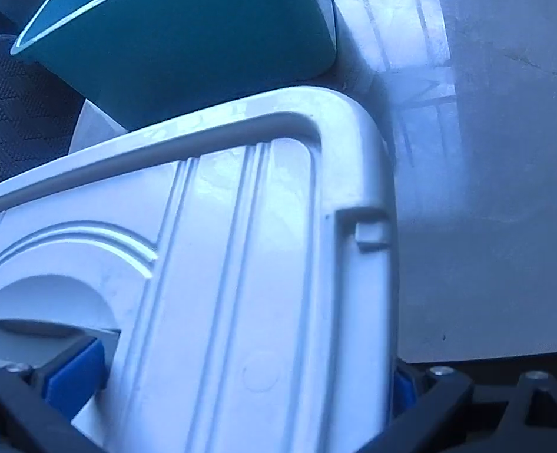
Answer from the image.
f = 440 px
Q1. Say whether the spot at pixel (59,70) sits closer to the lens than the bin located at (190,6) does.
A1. Nope.

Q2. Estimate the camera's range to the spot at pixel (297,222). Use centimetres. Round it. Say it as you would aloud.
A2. Thirteen centimetres.

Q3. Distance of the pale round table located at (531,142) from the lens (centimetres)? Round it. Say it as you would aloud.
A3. Twenty-nine centimetres.

